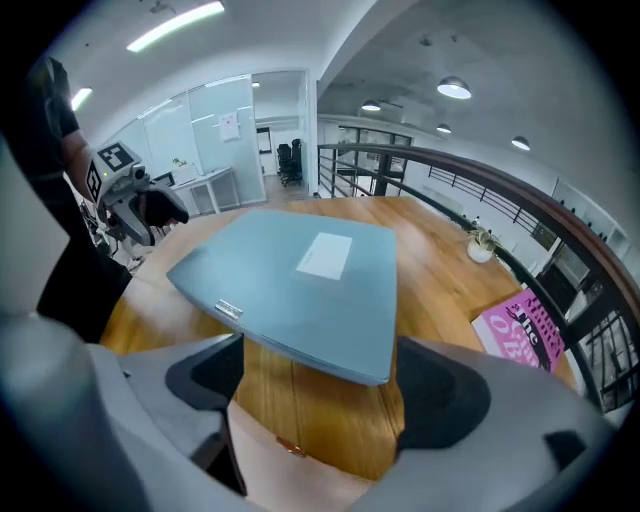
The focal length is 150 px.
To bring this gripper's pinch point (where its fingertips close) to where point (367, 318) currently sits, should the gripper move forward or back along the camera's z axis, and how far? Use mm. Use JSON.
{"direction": "forward", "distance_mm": 26}

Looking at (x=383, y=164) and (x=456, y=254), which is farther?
(x=383, y=164)

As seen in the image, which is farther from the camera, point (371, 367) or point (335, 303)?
point (335, 303)

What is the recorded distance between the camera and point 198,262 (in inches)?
7.66

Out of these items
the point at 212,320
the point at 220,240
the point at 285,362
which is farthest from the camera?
the point at 220,240

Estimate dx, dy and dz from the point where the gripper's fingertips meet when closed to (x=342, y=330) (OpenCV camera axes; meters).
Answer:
(0.028, 0.007, 0.018)

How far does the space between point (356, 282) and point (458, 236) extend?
425 millimetres

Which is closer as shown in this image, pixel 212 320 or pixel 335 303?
pixel 335 303

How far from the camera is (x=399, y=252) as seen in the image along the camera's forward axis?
0.298 m

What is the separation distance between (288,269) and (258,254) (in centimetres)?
5.6

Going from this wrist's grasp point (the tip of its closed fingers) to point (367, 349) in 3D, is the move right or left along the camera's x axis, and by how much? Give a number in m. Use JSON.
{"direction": "right", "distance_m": 0.047}

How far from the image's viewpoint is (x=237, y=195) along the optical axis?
2608 mm

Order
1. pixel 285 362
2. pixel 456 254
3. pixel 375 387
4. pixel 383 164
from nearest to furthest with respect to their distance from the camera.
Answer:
pixel 375 387 → pixel 285 362 → pixel 456 254 → pixel 383 164

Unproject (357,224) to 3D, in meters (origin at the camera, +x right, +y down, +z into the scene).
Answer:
(0.068, -0.067, 0.258)

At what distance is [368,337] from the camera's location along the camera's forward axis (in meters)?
0.119

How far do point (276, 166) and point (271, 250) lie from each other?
591.5 centimetres

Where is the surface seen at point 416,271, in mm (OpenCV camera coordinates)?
(184, 17, 256)

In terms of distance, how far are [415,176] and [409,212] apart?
7.860 metres

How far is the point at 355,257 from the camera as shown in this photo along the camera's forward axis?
0.194m

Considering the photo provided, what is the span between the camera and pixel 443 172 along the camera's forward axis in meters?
4.775

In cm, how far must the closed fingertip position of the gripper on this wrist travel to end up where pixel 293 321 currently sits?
3.0

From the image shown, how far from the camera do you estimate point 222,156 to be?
2.085 meters

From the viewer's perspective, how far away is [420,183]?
6004 millimetres

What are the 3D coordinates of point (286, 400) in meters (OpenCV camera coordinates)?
(-0.033, 0.143, 0.122)

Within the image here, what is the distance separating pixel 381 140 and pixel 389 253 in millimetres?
7402

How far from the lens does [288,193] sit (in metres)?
3.125

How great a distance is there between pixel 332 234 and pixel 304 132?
10.702 ft
